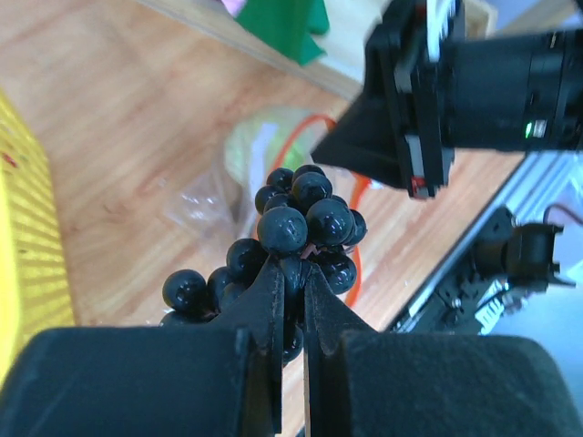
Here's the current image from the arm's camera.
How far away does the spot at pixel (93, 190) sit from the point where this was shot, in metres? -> 0.417
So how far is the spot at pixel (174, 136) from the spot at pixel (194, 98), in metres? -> 0.058
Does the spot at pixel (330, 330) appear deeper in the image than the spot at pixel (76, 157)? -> No.
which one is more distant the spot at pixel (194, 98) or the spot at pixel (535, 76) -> spot at pixel (194, 98)
